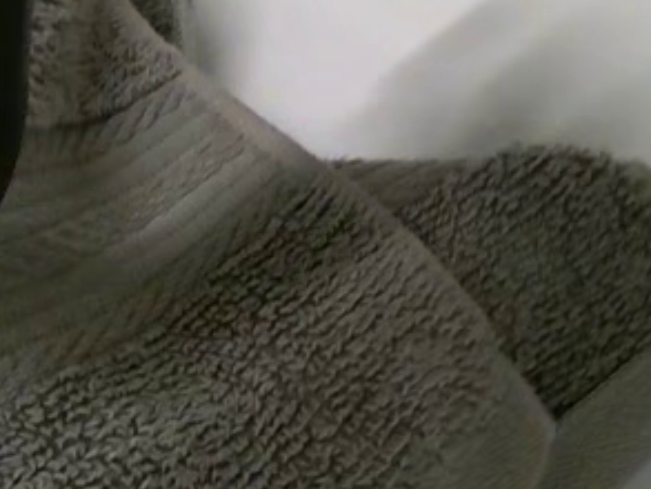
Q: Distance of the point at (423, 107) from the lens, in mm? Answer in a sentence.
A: The camera is 238mm from the point at (423, 107).
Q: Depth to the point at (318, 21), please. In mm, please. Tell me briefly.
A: Maybe 256mm.
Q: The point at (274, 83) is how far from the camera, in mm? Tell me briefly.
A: 241mm, roughly.
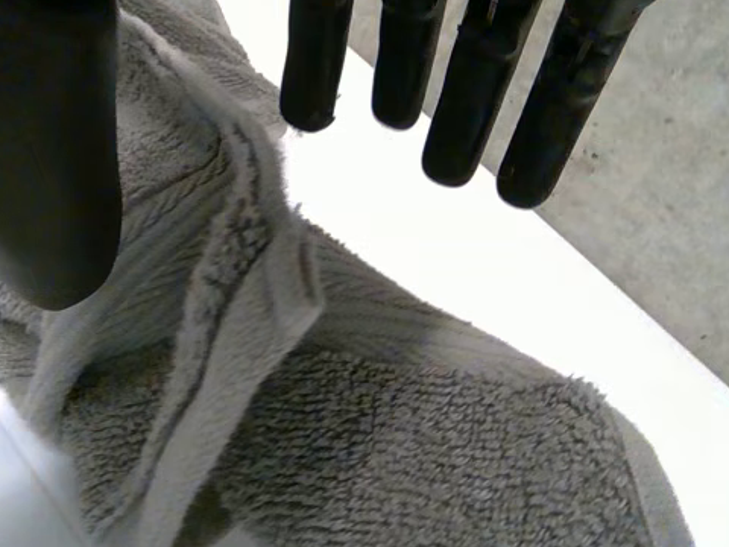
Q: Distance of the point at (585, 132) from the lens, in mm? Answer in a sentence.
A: The camera is 583mm from the point at (585, 132).
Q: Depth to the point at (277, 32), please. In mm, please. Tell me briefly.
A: Maybe 571mm.
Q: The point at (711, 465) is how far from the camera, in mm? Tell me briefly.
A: 430mm, roughly.
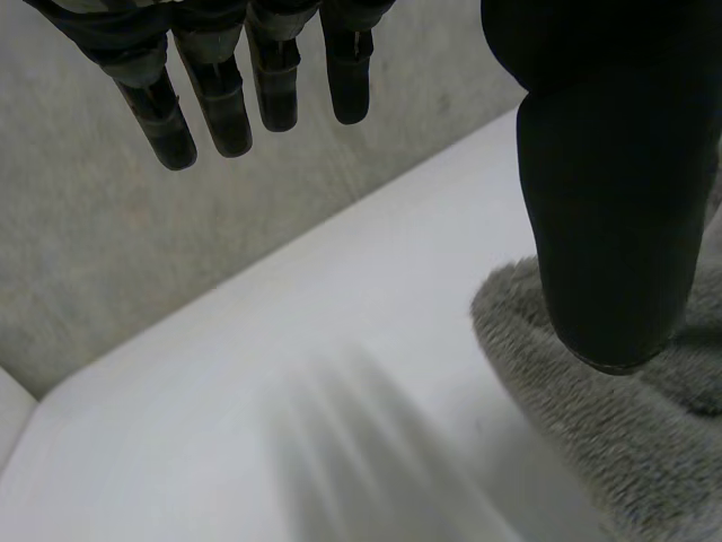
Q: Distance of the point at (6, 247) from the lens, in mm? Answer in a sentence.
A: The camera is 578mm from the point at (6, 247).
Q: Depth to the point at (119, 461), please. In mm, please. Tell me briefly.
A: Maybe 392mm.
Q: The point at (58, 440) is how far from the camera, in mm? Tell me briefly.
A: 485mm, roughly.
